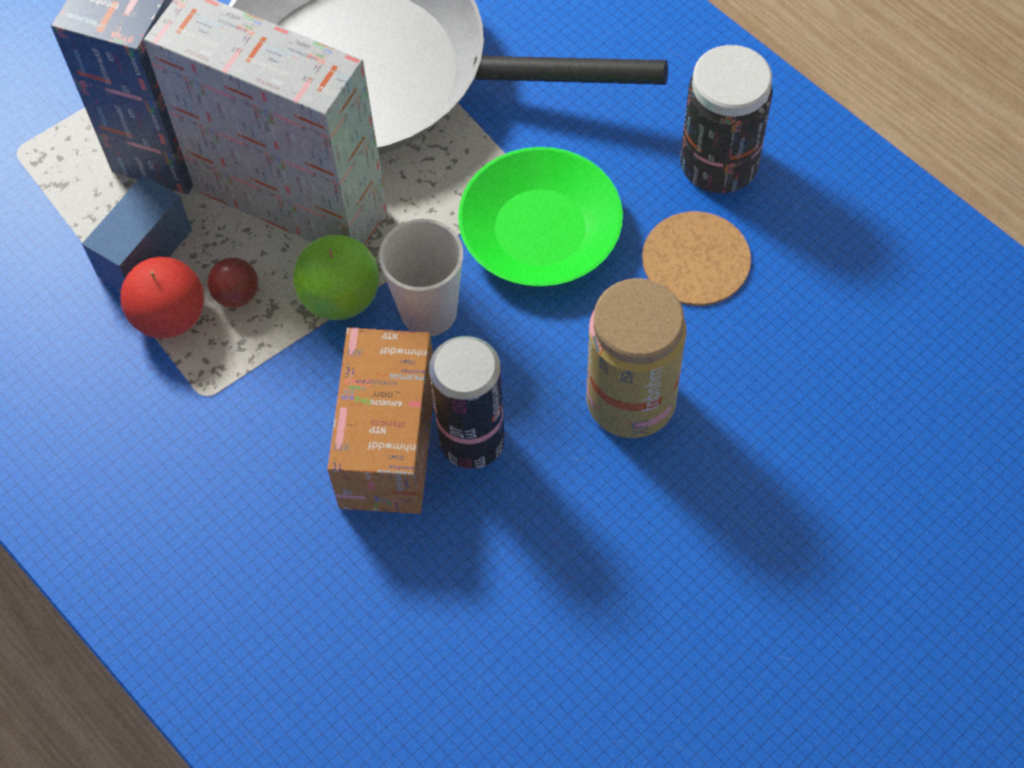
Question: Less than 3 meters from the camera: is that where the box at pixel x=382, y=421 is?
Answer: yes

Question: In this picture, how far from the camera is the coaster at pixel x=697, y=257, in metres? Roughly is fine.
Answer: 1.4 meters

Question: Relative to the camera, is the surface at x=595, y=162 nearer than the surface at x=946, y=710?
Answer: no

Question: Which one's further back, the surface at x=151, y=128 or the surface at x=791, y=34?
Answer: the surface at x=791, y=34

